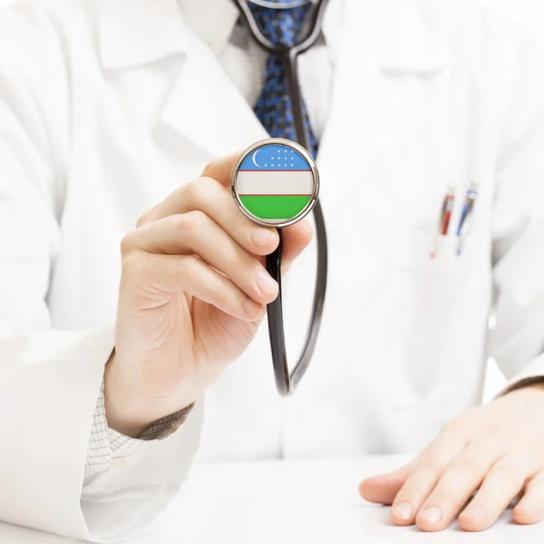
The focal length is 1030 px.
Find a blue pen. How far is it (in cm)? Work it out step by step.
Pixel: (466, 215)
Endpoints: (457, 254), (473, 182)
Apparent size = √((473 - 457)² + (254 - 182)²) = 74 px
True size ≈ 6.6 cm
Distance from the camera = focal length · true size / apparent size = 1030 · 6.6 / 74 = 91.9 cm
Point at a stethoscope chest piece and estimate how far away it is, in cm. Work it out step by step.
Pixel: (275, 182)
Endpoints: (273, 138), (277, 227)
Apparent size = √((277 - 273)² + (227 - 138)²) = 89 px
True size ≈ 5.3 cm
Distance from the camera = focal length · true size / apparent size = 1030 · 5.3 / 89 = 61.3 cm
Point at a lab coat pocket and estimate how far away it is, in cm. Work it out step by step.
Pixel: (437, 318)
Endpoints: (430, 403), (444, 237)
Apparent size = √((444 - 430)² + (403 - 237)²) = 167 px
True size ≈ 15.3 cm
Distance from the camera = focal length · true size / apparent size = 1030 · 15.3 / 167 = 94.4 cm
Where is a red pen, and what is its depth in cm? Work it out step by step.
Pixel: (445, 217)
Endpoints: (433, 257), (452, 188)
Apparent size = √((452 - 433)² + (257 - 188)²) = 72 px
True size ≈ 6.5 cm
Distance from the camera = focal length · true size / apparent size = 1030 · 6.5 / 72 = 93.0 cm
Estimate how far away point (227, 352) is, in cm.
69.5
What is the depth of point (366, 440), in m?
0.920
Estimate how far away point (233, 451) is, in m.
0.896
